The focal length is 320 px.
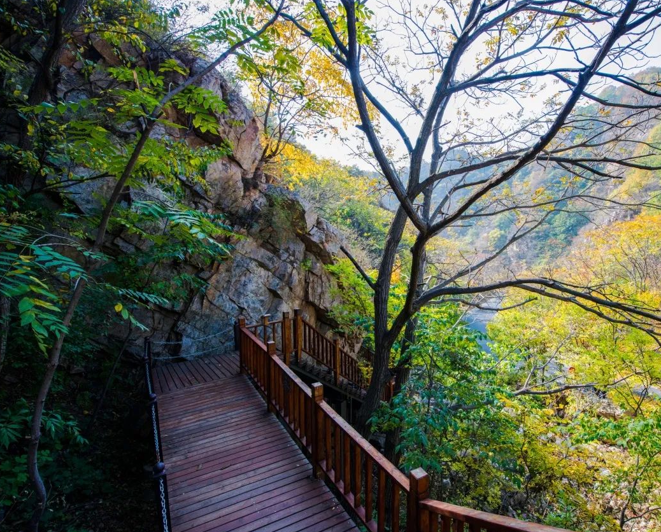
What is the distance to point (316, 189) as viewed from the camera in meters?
17.1

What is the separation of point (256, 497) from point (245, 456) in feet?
2.07

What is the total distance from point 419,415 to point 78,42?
8.68m

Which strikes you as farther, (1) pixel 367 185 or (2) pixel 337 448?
(1) pixel 367 185

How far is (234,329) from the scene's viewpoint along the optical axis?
6.44 meters

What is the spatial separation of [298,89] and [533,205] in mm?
3722

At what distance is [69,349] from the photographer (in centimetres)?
412

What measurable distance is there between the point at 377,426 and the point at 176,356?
161 inches

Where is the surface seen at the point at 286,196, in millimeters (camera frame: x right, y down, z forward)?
(-1153, -1826, 8490)

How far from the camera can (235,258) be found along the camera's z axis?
7.65 meters

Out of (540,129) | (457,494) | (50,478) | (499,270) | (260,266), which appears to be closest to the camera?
(50,478)

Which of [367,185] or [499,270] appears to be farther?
[499,270]

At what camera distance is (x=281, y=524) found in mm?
2738

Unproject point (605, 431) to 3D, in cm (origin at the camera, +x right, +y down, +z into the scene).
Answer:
(429, 258, 490)

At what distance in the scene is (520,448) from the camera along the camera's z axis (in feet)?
19.6

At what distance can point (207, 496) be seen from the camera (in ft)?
10.1

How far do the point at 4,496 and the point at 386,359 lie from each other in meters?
4.69

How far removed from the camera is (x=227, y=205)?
7.72 metres

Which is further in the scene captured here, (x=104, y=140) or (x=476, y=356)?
(x=476, y=356)

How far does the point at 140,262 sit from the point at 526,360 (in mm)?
9737

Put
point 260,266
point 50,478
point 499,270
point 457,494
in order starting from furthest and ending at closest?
point 499,270, point 260,266, point 457,494, point 50,478

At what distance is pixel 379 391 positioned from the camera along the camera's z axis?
209 inches

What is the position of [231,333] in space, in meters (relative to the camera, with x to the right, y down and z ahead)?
(-2.31, 1.57, 7.47)
